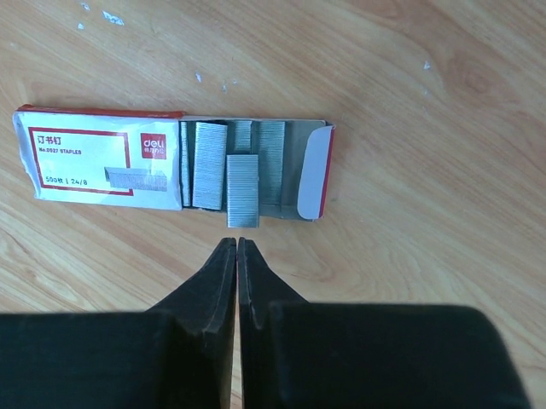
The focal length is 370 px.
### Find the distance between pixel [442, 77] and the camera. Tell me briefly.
Roughly 5.3 inches.

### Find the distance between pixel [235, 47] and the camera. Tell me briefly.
Roughly 5.2 inches.

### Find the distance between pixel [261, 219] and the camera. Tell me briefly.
Roughly 6.4 inches.

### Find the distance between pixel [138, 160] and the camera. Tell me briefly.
Roughly 5.5 inches.

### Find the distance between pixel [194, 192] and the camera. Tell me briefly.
Roughly 5.8 inches.

